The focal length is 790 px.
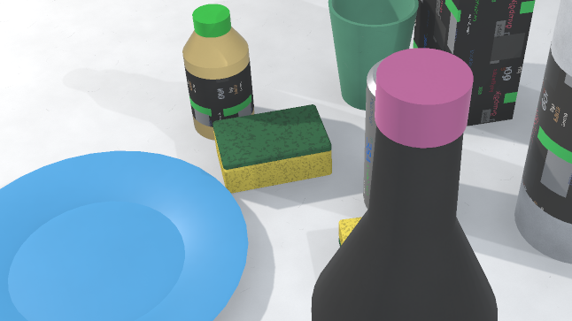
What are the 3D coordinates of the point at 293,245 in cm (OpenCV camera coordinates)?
(0.6, 6.4, 59.7)

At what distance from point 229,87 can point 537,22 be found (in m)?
0.352

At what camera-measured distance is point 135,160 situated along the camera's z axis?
0.655 meters

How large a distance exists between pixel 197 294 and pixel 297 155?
0.469ft

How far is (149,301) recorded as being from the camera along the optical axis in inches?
22.00

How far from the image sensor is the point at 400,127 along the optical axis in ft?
0.796

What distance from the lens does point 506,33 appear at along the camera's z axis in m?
0.630

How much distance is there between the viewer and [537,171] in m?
0.548

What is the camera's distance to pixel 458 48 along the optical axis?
63.2cm

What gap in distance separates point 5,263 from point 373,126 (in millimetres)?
287

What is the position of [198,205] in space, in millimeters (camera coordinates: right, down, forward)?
(-68, 35, 617)

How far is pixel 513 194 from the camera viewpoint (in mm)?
626

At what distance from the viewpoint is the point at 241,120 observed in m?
0.658

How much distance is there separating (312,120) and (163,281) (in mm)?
182

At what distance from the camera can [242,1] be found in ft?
2.833

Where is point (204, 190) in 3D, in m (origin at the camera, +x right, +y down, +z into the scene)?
(-0.064, 0.024, 0.626)
